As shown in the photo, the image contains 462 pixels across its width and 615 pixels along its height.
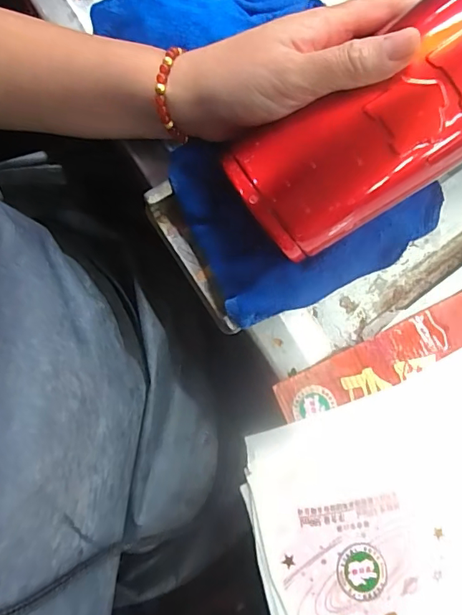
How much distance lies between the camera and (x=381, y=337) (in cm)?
32.0

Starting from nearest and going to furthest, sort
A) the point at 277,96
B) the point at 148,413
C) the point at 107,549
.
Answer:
the point at 277,96 < the point at 107,549 < the point at 148,413

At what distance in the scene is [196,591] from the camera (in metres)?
0.94

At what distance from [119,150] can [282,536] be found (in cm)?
31.6

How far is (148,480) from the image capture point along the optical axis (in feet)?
1.25

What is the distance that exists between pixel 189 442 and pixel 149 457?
3.2 cm

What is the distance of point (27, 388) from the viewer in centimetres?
22.8

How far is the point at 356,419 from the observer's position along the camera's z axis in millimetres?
314

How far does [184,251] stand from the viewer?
12.11 inches

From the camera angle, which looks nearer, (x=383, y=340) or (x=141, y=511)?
(x=383, y=340)

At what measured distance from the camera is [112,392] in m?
0.28

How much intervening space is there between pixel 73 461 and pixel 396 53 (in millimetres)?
248

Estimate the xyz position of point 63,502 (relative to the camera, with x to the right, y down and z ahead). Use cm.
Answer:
(-7.9, 8.6, 24.7)

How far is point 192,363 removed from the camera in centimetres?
41.0

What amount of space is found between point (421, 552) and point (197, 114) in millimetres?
285

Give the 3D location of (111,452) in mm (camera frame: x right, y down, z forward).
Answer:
(-67, 74, 284)

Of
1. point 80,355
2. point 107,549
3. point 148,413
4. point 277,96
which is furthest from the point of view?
point 148,413

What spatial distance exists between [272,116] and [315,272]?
0.10 meters

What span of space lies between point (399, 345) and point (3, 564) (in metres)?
0.24

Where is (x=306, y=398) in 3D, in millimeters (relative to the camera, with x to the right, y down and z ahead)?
(48, 51, 316)

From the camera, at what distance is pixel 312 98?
0.718 feet
